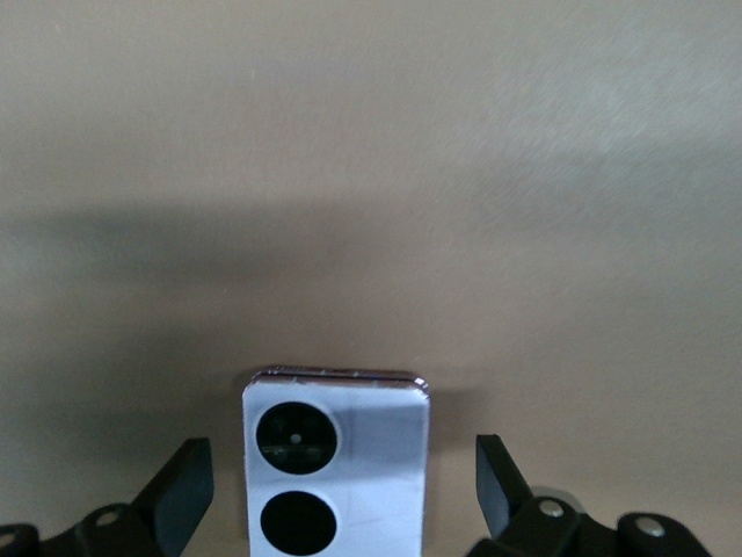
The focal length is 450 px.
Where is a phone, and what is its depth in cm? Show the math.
Pixel: (336, 438)
Edges: (245, 461), (426, 461)
Size in pixels = 426 - 245 = 181 px
Real size ≈ 7.0 cm
Distance = focal length · real size / size in pixels = 450 · 7.0 / 181 = 17.4 cm
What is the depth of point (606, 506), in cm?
19.1
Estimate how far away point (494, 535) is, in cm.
12.7
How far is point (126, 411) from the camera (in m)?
0.19
